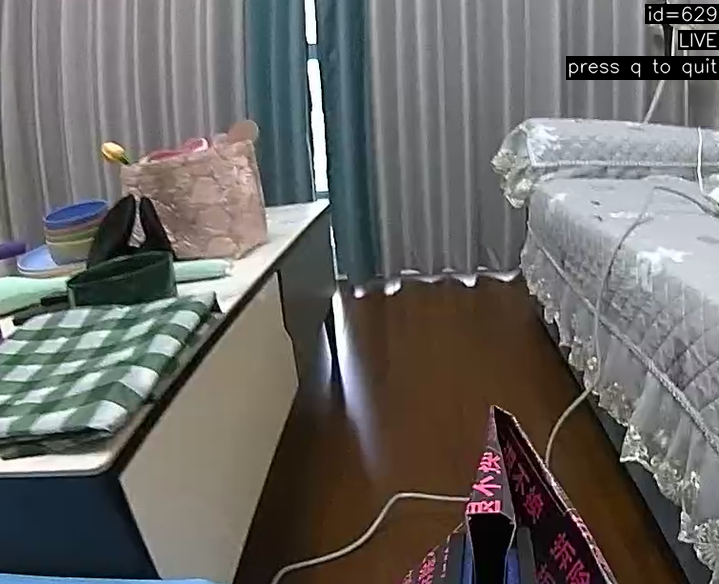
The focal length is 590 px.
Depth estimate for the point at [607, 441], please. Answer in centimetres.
99.6 centimetres
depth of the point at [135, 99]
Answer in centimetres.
211.3 centimetres
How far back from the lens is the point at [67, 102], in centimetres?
211.7 centimetres
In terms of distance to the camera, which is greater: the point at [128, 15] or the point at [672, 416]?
the point at [128, 15]
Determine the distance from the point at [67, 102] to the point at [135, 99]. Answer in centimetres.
32.6 centimetres
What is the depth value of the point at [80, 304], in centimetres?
66.4 centimetres
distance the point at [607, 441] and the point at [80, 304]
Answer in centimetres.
91.2 centimetres
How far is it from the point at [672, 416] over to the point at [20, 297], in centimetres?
92.9 centimetres
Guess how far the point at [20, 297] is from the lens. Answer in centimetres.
79.8 centimetres
